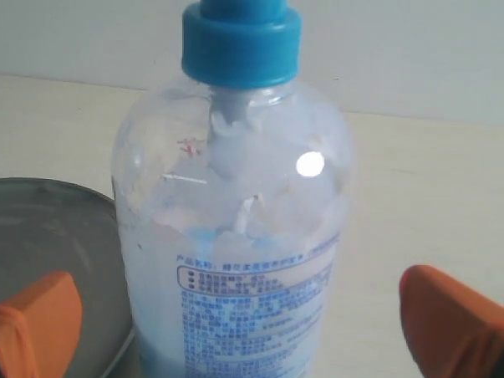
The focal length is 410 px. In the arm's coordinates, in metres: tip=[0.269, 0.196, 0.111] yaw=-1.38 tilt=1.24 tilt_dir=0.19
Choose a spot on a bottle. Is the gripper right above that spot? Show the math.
Bottle: at (231, 159)
Spot straight below the gripper: (236, 350)
Error right in the picture ≈ -0.003 m
Error up in the picture ≈ 0.024 m
Picture right, in the arm's axes = (cos(yaw), sin(yaw)) = (cos(-1.38), sin(-1.38)) = (0.190, -0.982)
Picture up, in the arm's axes = (-sin(yaw), cos(yaw)) = (0.982, 0.190)
Move = error right · picture right + error up · picture up = -0.003 · (0.190, -0.982) + 0.024 · (0.982, 0.190) = (0.023, 0.008) m
Goal = tip + move = (0.269, 0.196) + (0.023, 0.008) = (0.292, 0.204) m
Length of the move = √(0.023² + 0.008²) = 0.024 m
Lined up (within 0.02 m)? 0.024 ≥ 0.02, so no
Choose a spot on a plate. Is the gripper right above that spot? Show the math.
Plate: at (34, 227)
Spot straight below the gripper: (236, 350)
Error right in the picture ≈ -0.158 m
Error up in the picture ≈ 0.164 m
Picture right, in the arm's axes = (cos(yaw), sin(yaw)) = (cos(-1.38), sin(-1.38)) = (0.190, -0.982)
Picture up, in the arm's axes = (-sin(yaw), cos(yaw)) = (0.982, 0.190)
Move = error right · picture right + error up · picture up = -0.158 · (0.190, -0.982) + 0.164 · (0.982, 0.190) = (0.131, 0.186) m
Goal = tip + move = (0.269, 0.196) + (0.131, 0.186) = (0.400, 0.382) m
Length of the move = √(0.131² + 0.186²) = 0.228 m
Lined up (within 0.02 m)? 0.228 ≥ 0.02, so no
